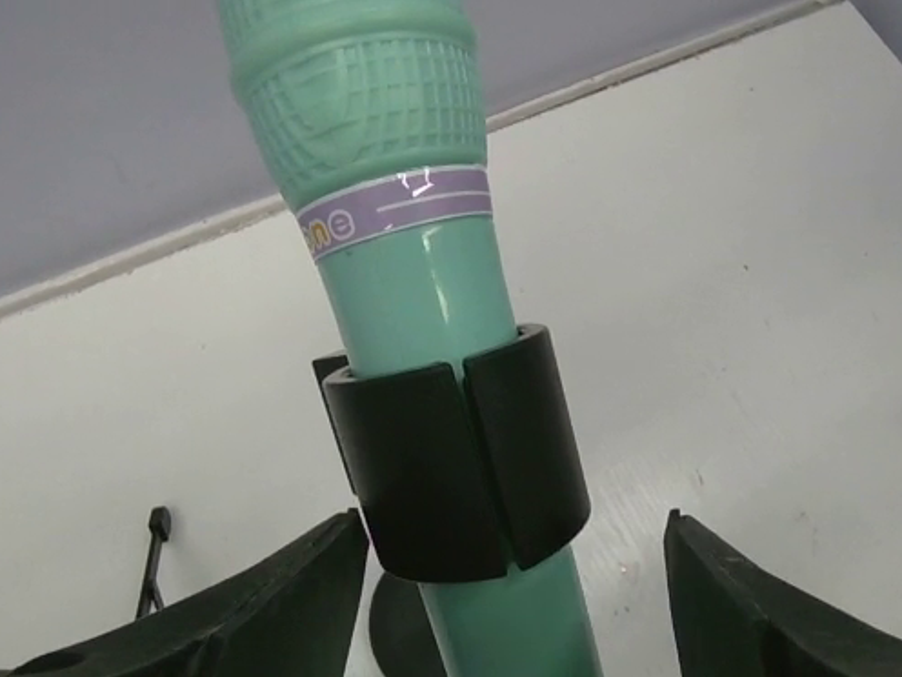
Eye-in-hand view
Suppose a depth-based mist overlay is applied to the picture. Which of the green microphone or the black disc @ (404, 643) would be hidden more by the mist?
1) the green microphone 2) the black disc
2
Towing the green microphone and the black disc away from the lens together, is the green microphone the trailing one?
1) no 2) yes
2
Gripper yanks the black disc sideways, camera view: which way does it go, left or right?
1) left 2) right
2
